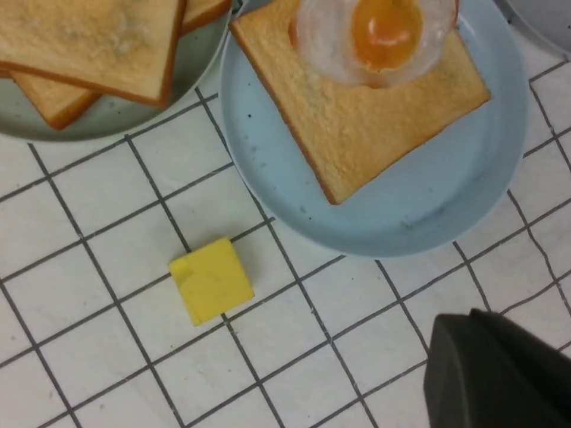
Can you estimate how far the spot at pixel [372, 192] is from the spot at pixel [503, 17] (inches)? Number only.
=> 5.2
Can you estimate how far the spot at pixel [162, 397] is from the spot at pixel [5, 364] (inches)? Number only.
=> 3.4
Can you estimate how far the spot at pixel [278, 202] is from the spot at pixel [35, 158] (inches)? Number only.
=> 5.4
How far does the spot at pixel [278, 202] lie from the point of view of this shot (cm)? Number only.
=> 31.4
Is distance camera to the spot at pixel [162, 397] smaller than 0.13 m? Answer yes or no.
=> no
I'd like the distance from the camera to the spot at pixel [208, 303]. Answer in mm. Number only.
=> 273
